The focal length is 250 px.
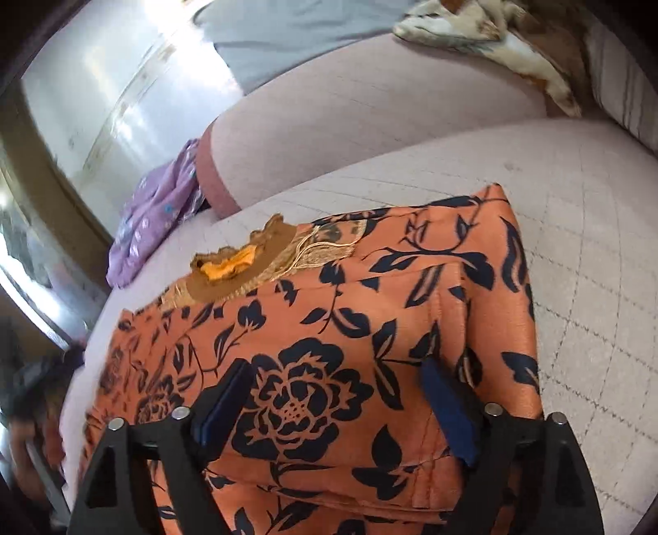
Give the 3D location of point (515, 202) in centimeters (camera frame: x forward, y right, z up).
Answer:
(16.6, 16.1, 7.3)

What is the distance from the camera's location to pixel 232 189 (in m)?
0.42

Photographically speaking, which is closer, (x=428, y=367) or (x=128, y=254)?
(x=428, y=367)

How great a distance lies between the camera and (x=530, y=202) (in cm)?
15.7

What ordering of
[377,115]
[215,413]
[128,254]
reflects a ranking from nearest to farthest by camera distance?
[215,413]
[377,115]
[128,254]

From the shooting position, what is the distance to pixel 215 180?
423mm

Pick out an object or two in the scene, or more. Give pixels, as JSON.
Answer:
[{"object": "brown-and-white cloth", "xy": [494, 38]}, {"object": "pale quilted bed", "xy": [584, 230]}]

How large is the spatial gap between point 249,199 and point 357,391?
414mm

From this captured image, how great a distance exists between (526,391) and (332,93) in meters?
0.41

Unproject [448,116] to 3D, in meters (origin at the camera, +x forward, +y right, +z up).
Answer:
(0.264, 0.167, 0.238)

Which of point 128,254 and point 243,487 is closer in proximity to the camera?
point 243,487

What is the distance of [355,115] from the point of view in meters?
0.31

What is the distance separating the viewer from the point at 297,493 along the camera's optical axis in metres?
0.08

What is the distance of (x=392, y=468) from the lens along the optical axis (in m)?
0.08

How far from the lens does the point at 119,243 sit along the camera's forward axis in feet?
1.51

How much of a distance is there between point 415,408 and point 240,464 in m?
0.09

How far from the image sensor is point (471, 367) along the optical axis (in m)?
0.09

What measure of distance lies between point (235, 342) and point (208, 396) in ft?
0.24
